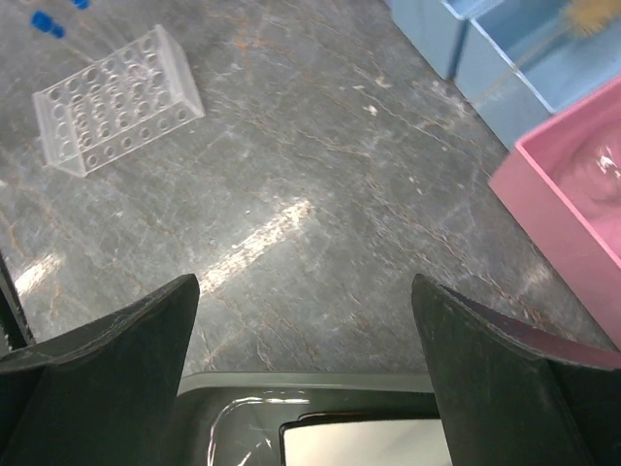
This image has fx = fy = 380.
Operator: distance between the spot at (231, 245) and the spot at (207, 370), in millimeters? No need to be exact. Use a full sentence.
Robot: The spot at (231, 245) and the spot at (207, 370) are 98 mm apart.
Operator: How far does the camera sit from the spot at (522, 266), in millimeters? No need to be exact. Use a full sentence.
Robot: Seen from the camera, the spot at (522, 266) lies at a depth of 254 mm.
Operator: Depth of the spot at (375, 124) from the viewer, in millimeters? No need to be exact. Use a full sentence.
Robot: Along the camera's viewing axis, the spot at (375, 124) is 293 mm out.
